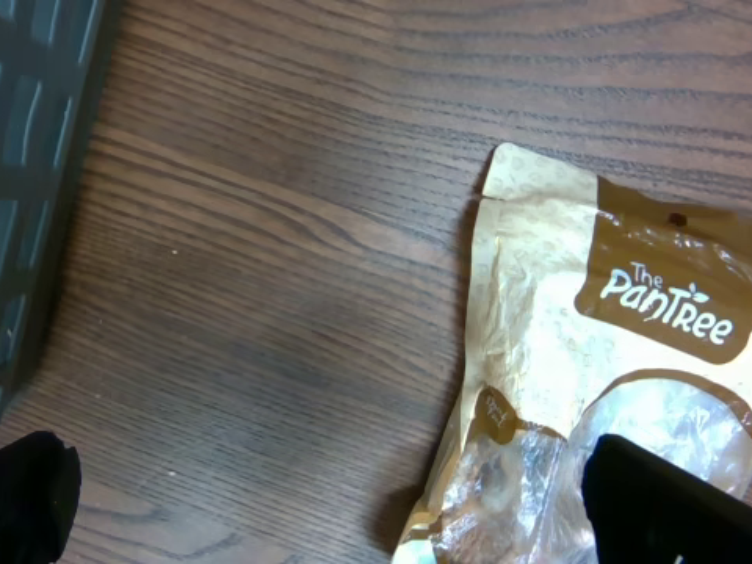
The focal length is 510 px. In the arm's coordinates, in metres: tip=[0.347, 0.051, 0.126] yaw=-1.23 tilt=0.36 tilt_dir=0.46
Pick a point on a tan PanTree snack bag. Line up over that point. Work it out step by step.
Tan PanTree snack bag: pixel (641, 296)
Where the gripper would land: (323, 328)
Offset right in the picture ≈ 0.121 m
Offset up in the picture ≈ 0.021 m
Picture right, in the arm's axes = (cos(yaw), sin(yaw)) = (cos(-1.23), sin(-1.23)) = (0.334, -0.942)
Picture up, in the arm's axes = (-sin(yaw), cos(yaw)) = (0.942, 0.334)
Move = offset right × picture right + offset up × picture up = 0.121 × (0.334, -0.942) + 0.021 × (0.942, 0.334) = (0.060, -0.107) m
Target = tip + move = (0.347, 0.051) + (0.060, -0.107) = (0.407, -0.056) m
Distance to move = √(0.060² + (-0.107)²) = 0.123 m
Already lined up (within 0.02 m)? 0.123 ≥ 0.02, so no
